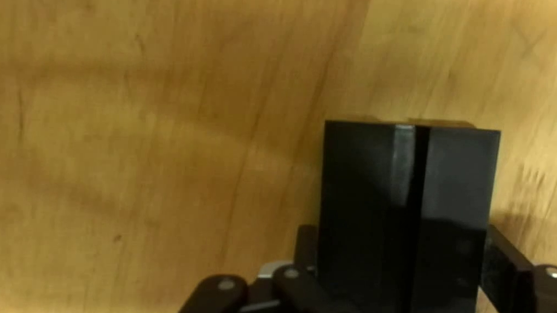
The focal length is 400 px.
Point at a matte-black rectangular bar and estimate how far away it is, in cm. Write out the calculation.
Location: (463, 148)
Opposite edges: (419, 226), (485, 234)
Size in pixels = √((485 - 419)² + (234 - 226)²) = 66 px
Actual size ≈ 2.6 cm
Depth = focal length · actual size / size in pixels = 400 · 2.6 / 66 = 15.8 cm
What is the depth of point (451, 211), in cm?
15.3
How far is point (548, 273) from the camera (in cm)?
12.1
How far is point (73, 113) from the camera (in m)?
0.157
